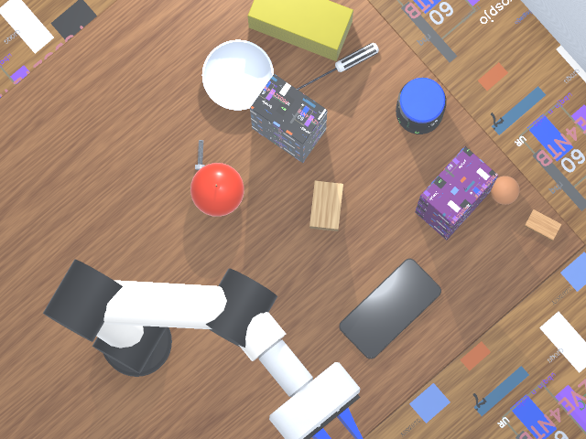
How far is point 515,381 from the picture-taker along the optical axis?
447.6 cm

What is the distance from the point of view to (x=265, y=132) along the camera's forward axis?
376.2 cm

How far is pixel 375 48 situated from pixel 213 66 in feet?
0.806

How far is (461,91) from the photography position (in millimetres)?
4547

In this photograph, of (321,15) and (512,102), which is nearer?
(321,15)

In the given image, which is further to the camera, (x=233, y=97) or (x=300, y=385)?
(x=233, y=97)

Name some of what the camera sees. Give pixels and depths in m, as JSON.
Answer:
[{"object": "jar", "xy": [420, 105], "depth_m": 3.721}, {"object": "screwdriver", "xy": [351, 60], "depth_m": 3.816}]

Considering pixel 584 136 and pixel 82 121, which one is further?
pixel 584 136

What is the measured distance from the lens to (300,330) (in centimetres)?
377.9

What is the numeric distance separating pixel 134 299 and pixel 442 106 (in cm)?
57.2

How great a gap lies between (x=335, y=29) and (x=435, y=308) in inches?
17.37

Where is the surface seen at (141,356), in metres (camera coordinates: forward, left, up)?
(3.617, 0.216, -0.195)

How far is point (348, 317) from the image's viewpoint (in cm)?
377.3

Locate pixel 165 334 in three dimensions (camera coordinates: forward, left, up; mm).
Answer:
(3743, 188, -170)

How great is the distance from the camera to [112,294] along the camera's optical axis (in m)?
3.467

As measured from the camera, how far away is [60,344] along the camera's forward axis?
3.777 metres

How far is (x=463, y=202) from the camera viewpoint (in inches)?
142.69

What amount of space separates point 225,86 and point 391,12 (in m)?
0.811
